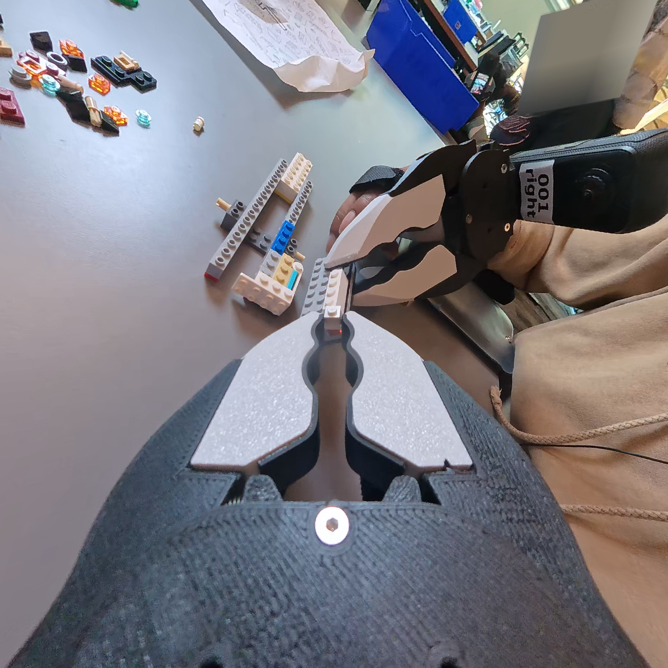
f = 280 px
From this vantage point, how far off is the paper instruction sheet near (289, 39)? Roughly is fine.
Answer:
About 35 cm.
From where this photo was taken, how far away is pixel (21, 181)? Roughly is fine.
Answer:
About 13 cm.
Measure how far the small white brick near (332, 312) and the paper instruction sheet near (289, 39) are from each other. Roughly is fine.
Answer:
About 41 cm.
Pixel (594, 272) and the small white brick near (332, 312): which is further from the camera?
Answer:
Pixel (594, 272).
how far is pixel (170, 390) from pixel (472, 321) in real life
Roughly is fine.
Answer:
About 30 cm.
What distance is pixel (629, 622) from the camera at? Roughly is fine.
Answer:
About 17 cm.
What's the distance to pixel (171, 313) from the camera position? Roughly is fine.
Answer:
About 14 cm.
